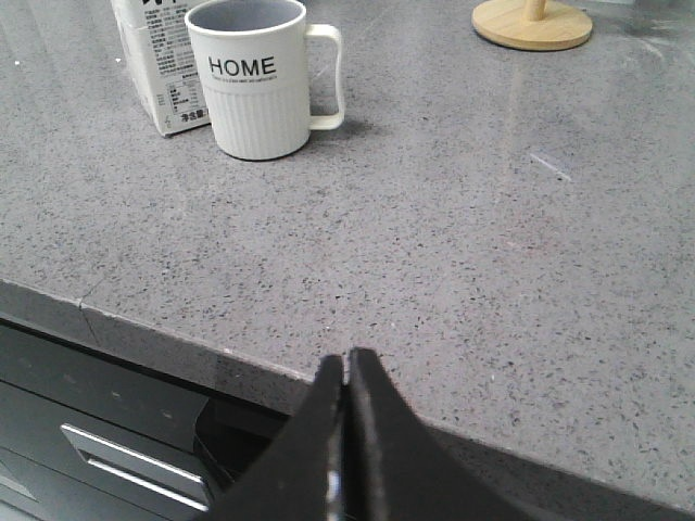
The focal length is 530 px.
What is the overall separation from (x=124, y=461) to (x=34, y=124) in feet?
1.006

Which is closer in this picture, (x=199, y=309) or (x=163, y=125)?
(x=199, y=309)

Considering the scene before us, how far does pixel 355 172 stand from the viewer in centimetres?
38.2

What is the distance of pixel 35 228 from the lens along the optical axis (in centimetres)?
34.8

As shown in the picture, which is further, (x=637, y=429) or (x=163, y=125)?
(x=163, y=125)

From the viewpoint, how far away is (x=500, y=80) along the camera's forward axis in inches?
18.98

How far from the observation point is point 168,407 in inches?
14.36

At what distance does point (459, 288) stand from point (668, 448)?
117 millimetres

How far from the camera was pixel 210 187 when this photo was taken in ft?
1.226

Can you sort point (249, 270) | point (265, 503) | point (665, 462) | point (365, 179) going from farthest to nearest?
point (365, 179), point (249, 270), point (665, 462), point (265, 503)

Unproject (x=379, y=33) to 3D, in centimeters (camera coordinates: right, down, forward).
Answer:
(3.0, -23.8, 58.8)

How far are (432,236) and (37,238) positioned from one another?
0.249 meters

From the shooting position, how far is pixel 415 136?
0.415m

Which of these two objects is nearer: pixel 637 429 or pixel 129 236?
pixel 637 429

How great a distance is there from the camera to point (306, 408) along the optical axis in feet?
0.293

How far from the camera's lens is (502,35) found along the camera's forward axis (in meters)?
0.527

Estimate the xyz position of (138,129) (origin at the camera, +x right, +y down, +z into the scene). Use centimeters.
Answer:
(-17.8, -9.9, 44.5)

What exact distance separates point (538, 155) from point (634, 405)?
20.5 cm

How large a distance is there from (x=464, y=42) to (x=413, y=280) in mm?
358

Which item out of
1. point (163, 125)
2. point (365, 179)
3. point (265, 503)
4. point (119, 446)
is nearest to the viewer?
point (265, 503)

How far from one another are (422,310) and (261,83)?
0.184m

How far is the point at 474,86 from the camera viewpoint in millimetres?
477

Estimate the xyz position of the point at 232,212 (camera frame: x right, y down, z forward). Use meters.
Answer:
(-0.079, -0.024, 0.351)
